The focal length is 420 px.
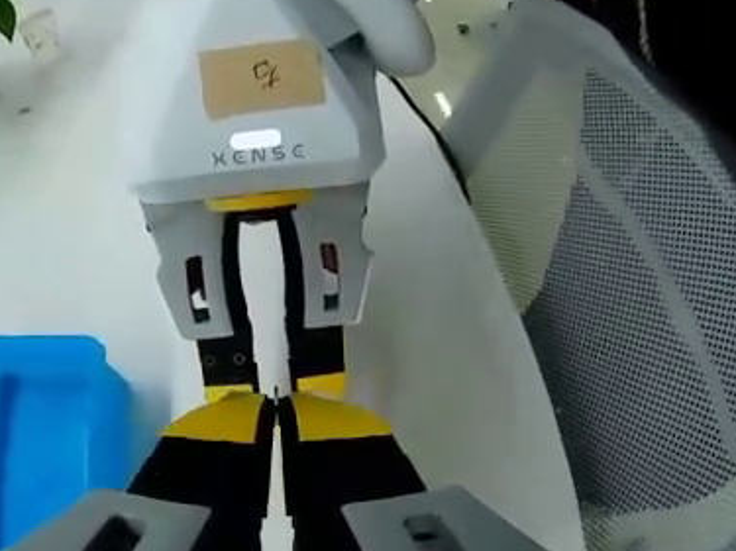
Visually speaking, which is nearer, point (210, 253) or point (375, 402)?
point (210, 253)

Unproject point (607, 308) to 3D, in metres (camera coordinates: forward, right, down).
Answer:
(0.261, 0.173, 0.030)

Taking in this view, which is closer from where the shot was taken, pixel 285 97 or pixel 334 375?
pixel 285 97

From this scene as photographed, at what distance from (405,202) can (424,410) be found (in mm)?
159

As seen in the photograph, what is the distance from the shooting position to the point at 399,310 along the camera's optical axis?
0.267 m

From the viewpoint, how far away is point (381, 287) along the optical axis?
0.906 feet

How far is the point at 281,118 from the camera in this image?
0.249ft

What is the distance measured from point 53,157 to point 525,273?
46.9 centimetres

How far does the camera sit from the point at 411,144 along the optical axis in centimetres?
35.6

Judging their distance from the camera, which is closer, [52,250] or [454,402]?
[454,402]

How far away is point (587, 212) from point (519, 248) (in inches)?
2.73

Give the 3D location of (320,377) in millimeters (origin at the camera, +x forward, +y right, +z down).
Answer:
(170, -18, 43)

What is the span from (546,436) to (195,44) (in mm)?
260

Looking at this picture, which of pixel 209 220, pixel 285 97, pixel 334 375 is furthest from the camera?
pixel 334 375

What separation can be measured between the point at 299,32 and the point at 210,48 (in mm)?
19

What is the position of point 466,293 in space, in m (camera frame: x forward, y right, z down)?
(0.278, 0.067, 0.013)

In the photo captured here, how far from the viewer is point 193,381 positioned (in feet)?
0.752

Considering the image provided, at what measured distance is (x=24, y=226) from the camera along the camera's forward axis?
0.278 meters

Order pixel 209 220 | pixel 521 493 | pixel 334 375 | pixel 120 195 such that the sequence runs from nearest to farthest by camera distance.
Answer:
1. pixel 209 220
2. pixel 334 375
3. pixel 521 493
4. pixel 120 195

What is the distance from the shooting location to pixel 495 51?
291 mm

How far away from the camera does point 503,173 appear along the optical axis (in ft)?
1.084

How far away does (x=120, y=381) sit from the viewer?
20.8 cm

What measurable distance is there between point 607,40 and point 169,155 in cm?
28.7
